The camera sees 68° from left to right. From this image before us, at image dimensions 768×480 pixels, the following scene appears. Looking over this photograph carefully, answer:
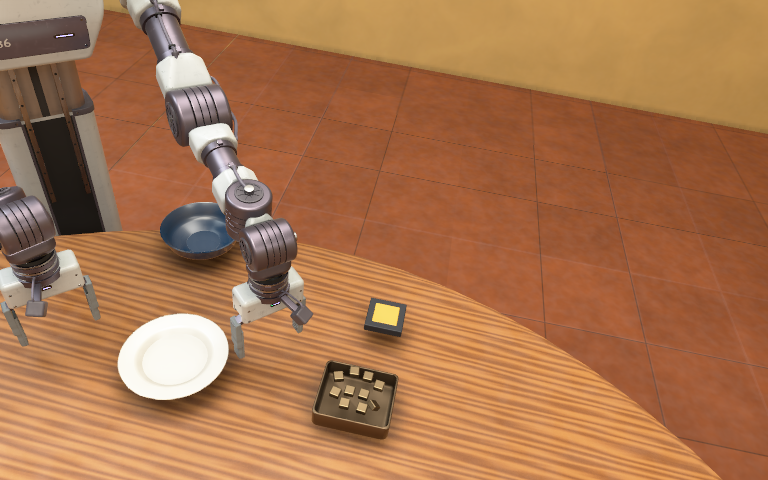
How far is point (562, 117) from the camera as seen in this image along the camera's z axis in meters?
3.551

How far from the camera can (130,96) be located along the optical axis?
3.127 metres

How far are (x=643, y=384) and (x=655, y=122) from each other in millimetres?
2173

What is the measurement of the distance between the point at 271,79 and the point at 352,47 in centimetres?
66.0

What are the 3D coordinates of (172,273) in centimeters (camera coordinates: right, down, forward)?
(-43.2, 6.8, 116.6)

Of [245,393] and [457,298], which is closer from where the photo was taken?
[245,393]

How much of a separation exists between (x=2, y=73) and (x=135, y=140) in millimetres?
1702

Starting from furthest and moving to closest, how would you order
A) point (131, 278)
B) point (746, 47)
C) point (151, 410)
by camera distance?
1. point (746, 47)
2. point (131, 278)
3. point (151, 410)

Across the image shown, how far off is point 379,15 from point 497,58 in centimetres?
80.6

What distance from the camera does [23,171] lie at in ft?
4.379

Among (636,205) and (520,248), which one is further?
(636,205)

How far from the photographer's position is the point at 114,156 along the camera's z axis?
8.896ft

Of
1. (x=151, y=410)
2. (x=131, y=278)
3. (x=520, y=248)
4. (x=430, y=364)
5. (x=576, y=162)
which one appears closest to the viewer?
(x=151, y=410)

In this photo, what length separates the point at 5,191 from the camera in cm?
86.9

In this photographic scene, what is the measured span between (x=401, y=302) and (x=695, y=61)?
3226 mm

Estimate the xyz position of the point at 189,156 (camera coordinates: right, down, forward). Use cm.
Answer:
(-94.7, -40.7, 278.3)

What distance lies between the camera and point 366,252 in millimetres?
2426

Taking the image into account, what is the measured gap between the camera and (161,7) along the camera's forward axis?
1.017 meters

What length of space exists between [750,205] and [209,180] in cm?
280.5

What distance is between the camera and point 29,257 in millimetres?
857

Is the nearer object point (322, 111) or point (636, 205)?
point (636, 205)

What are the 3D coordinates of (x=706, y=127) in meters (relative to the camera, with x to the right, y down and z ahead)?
(2.080, -0.726, 3.686)

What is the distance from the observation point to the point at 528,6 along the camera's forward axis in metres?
3.458
